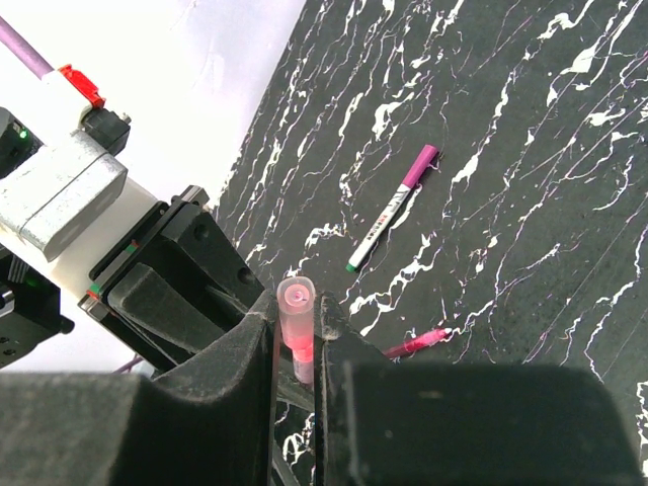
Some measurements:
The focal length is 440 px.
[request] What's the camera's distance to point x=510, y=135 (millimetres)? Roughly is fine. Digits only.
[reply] 346
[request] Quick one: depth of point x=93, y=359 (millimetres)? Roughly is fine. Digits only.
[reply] 763
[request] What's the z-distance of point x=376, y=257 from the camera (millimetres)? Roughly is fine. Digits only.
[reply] 423
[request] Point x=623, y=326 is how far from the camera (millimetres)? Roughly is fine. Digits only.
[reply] 265
